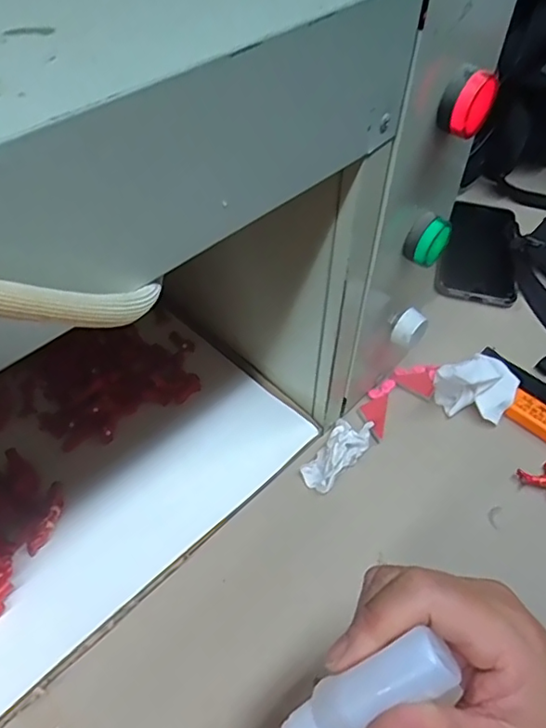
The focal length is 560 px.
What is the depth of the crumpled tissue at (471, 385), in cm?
40.4
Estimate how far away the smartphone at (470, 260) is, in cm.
52.5
